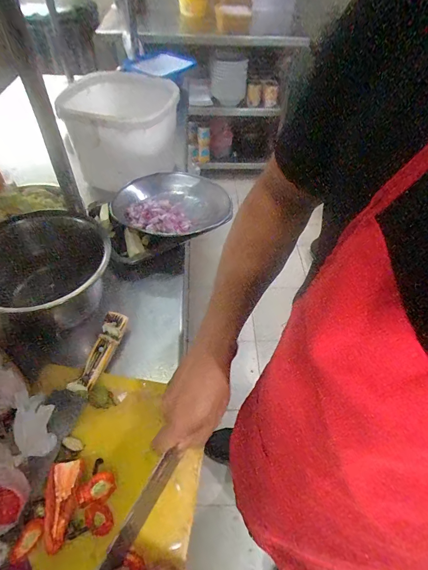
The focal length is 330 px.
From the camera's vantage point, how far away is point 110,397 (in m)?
0.427

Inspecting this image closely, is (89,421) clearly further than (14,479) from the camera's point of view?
Yes

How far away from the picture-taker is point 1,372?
41.2 cm

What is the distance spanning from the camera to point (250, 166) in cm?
189.9

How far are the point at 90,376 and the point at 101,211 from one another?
0.312 metres

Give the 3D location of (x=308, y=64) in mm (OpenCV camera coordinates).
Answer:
(438, -1025, 1547)

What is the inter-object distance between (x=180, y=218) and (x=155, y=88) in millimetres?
412

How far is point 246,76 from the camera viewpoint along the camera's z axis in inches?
64.31

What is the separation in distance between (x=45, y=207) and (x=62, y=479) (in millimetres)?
454

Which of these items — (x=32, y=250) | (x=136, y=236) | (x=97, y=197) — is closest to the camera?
(x=32, y=250)

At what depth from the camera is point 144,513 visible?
0.346 meters

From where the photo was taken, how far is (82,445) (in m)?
0.391

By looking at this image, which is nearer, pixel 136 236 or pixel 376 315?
pixel 376 315

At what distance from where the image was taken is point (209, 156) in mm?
1958

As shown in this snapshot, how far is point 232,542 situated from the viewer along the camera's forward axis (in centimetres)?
96.6

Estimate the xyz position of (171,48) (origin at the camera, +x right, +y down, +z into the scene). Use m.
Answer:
(-0.156, -0.865, 1.214)

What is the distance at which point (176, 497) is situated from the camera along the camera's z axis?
1.199ft

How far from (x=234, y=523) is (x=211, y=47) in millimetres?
1768

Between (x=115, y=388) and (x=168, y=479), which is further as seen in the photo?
(x=115, y=388)

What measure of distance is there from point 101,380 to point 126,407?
47 millimetres

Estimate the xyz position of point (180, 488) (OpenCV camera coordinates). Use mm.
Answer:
(-37, 228, 372)

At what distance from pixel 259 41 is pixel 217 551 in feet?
6.873

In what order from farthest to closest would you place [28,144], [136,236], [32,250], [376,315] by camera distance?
[28,144] > [136,236] > [32,250] > [376,315]
